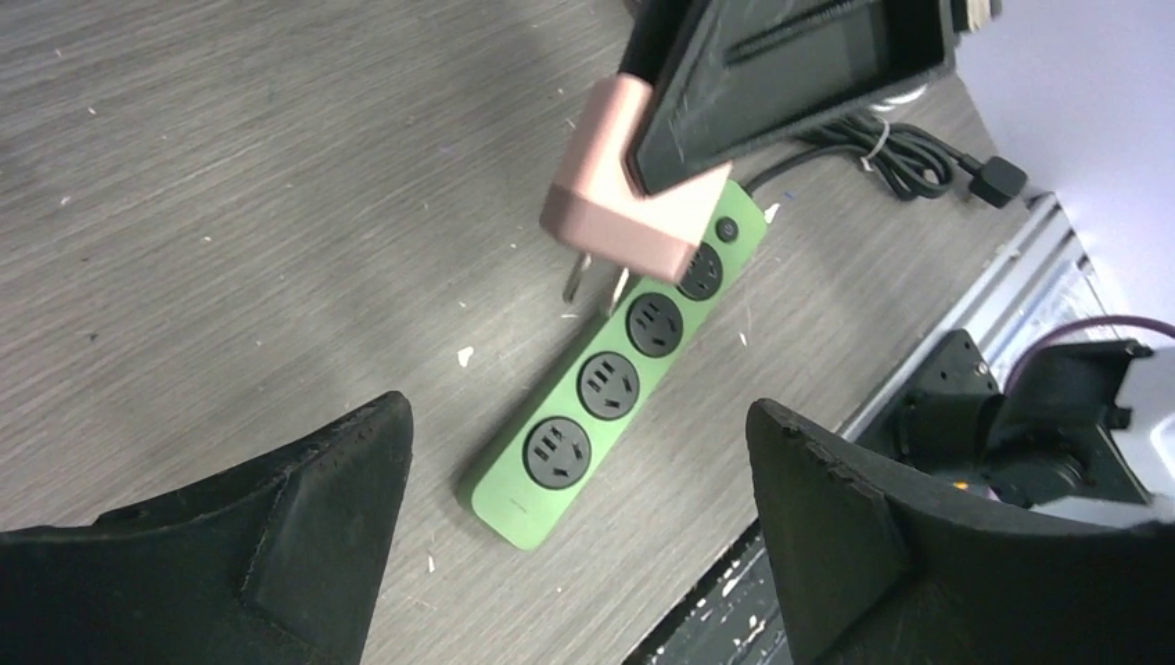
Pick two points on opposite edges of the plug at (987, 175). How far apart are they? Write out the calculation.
Real size ≈ 5.2 cm
Opposite edges: (962, 159), (1019, 195)
Apparent size = √((1019 − 962)² + (195 − 159)²) = 67 px
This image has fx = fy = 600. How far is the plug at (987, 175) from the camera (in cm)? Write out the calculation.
Depth = focal length × real size ÷ apparent size = 600 × 5.2 ÷ 67 = 46.6 cm
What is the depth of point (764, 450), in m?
0.133
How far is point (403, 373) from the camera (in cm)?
30.3
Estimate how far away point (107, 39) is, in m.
0.265
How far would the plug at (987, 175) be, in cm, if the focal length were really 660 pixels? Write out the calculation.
Depth = focal length × real size ÷ apparent size = 660 × 5.2 ÷ 67 = 51.2 cm
